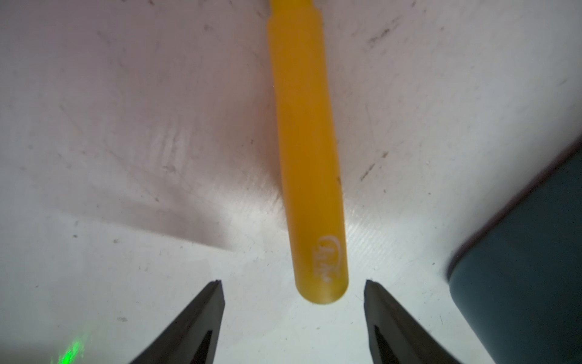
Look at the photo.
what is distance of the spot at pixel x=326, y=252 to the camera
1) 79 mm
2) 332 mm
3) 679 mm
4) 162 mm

1

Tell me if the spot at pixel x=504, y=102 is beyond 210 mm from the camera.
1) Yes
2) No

2

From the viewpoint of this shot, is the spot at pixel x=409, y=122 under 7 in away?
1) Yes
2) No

1

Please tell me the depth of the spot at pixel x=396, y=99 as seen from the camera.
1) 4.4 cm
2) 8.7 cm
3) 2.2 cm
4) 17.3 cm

2

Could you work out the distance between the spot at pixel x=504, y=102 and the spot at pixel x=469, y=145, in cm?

2.1 cm.

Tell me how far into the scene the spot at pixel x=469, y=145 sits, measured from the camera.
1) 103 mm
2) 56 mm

1

